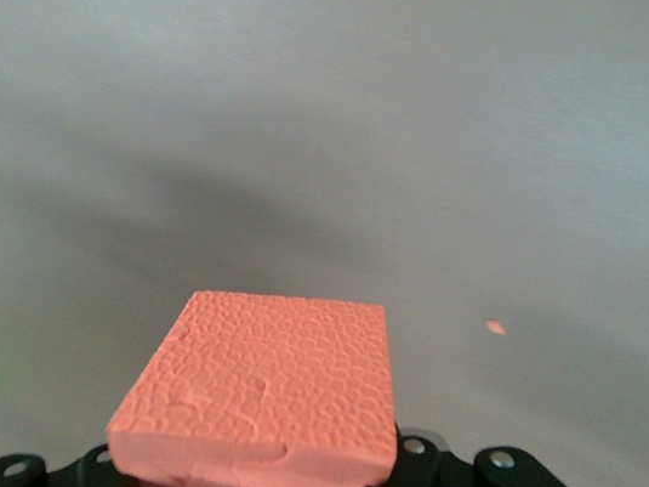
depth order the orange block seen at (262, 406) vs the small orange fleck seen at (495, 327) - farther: The small orange fleck.
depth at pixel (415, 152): 0.365 m.
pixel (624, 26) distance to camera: 0.315 m.
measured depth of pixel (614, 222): 0.344 m.
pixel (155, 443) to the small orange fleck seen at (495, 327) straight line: 0.331 m.
